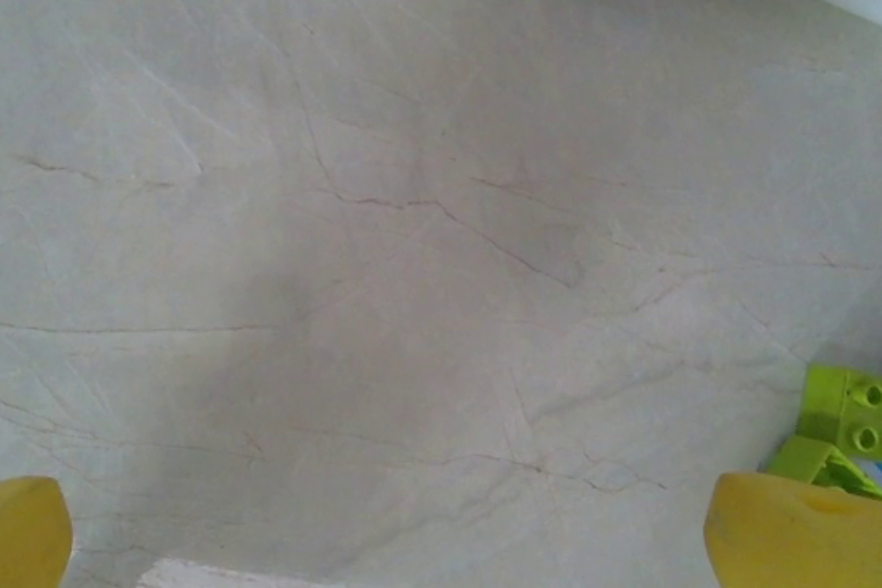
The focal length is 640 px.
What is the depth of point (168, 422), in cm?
21.0
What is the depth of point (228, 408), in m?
0.214
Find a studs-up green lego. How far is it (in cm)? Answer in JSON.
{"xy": [855, 411], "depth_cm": 23.2}
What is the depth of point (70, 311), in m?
0.207
